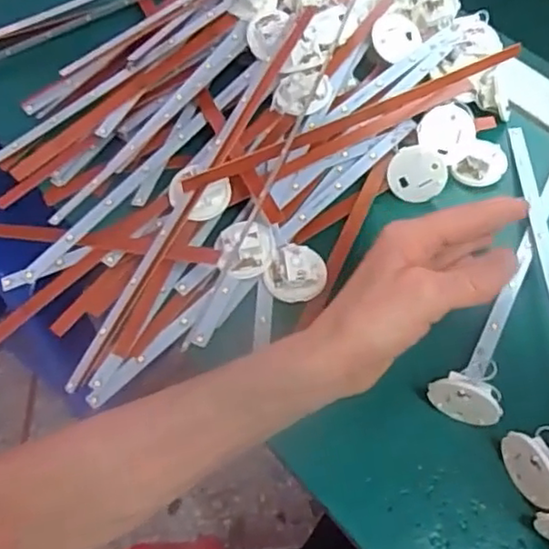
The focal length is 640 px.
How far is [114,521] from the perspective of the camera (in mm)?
335

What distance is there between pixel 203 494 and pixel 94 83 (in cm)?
79.5

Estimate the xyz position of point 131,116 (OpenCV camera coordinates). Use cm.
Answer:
(-9.9, -11.0, 44.5)

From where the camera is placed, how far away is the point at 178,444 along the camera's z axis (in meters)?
0.32

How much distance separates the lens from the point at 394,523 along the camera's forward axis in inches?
13.30

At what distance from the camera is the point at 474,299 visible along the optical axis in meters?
0.31

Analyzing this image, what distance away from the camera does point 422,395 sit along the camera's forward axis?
362mm

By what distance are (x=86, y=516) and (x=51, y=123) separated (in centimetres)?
27.0

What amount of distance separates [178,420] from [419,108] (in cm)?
26.5

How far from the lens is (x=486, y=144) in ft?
1.41

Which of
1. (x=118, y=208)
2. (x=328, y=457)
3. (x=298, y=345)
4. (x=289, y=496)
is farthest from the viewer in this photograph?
(x=289, y=496)

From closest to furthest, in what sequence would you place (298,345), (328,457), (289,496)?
(298,345) → (328,457) → (289,496)

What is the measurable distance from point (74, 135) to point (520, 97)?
32.3 cm

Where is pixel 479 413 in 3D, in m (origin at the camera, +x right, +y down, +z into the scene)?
(0.111, 0.075, 0.342)

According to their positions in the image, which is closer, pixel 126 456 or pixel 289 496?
pixel 126 456

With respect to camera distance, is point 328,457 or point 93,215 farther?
point 93,215

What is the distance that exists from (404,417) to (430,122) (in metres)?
0.20

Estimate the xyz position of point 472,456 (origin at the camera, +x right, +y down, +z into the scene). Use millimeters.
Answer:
(108, 100, 348)

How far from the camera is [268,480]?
107.8cm

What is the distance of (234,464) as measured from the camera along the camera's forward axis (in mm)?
1075

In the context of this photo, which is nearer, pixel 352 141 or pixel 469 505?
pixel 469 505

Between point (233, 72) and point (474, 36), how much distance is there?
0.609 ft

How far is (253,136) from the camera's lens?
1.419 feet
